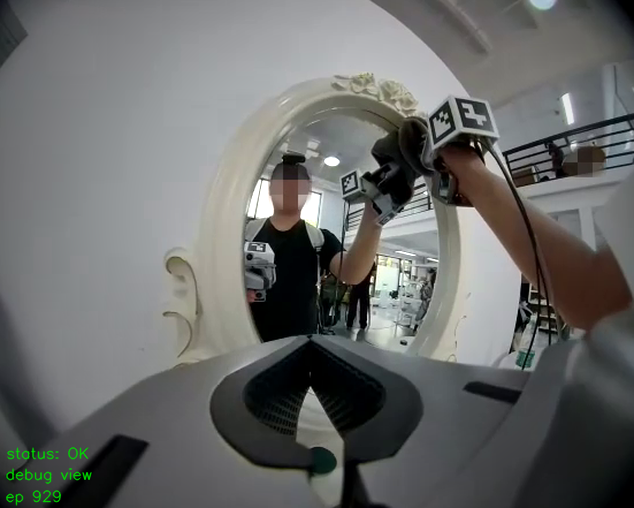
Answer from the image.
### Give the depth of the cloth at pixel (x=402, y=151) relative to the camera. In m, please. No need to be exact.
0.32

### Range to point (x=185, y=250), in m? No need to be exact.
0.16

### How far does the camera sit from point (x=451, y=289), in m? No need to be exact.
0.35

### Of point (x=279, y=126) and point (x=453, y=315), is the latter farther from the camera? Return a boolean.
True

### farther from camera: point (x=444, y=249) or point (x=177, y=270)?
point (x=444, y=249)

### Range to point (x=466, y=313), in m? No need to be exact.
0.37

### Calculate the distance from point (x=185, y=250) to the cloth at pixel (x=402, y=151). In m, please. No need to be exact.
0.42

